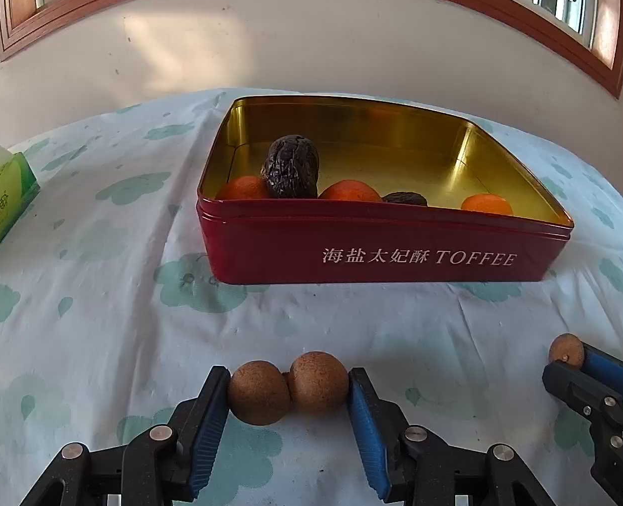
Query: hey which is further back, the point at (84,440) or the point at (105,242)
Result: It's the point at (105,242).
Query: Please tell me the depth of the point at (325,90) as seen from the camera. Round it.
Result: Somewhere near 54 cm.
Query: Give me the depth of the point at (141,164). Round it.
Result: The camera is 25 cm from the point at (141,164).
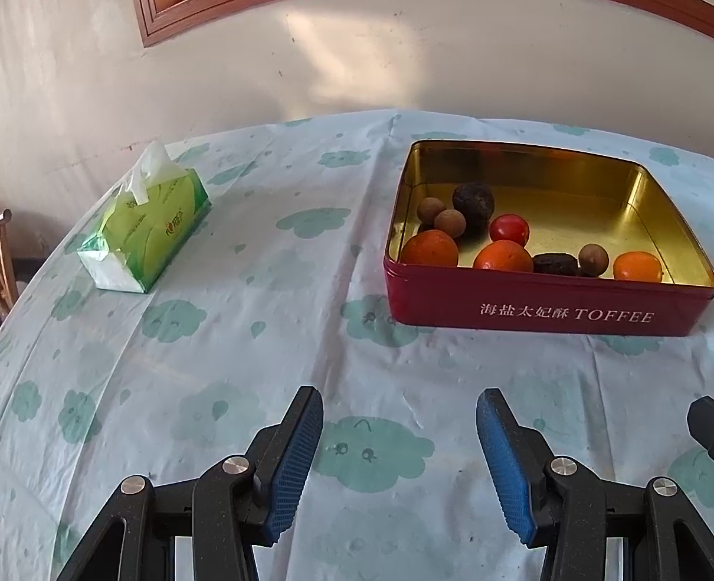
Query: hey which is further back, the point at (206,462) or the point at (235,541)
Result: It's the point at (206,462).
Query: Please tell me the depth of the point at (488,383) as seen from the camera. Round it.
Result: Somewhere near 20 cm.
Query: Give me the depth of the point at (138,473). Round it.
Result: The camera is 18 cm from the point at (138,473).
